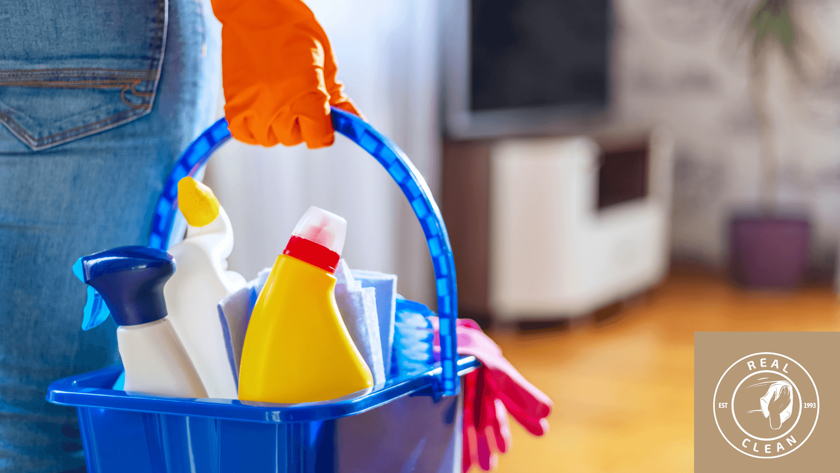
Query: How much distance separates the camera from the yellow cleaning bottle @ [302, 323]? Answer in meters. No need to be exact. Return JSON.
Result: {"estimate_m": 0.92}
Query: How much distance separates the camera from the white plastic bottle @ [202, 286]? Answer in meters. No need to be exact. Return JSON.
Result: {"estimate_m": 1.02}
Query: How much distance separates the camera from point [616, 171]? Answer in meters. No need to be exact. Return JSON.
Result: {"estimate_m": 3.51}
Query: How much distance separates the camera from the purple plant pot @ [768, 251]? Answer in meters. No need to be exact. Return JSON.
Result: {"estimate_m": 3.60}
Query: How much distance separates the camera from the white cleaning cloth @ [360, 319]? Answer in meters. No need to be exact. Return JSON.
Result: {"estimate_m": 0.99}
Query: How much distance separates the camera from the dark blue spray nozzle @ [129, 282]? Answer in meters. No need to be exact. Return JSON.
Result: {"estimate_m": 0.93}
